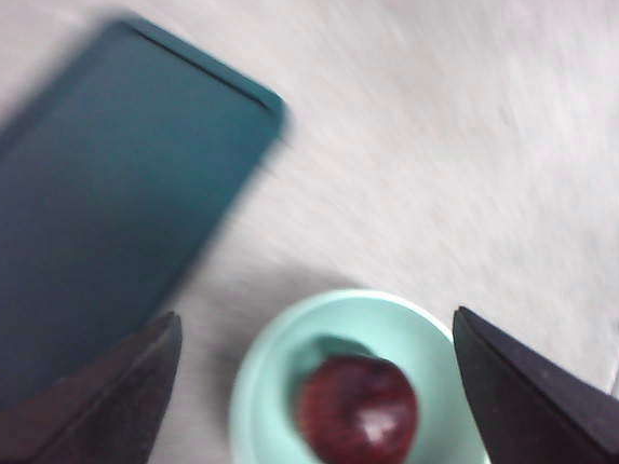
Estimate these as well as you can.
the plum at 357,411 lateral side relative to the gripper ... Right
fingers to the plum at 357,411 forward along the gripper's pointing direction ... 7.8 centimeters
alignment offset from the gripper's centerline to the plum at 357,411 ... Right by 1.7 centimeters, down by 10.1 centimeters
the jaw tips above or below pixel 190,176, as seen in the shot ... Below
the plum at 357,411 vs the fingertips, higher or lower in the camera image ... Lower
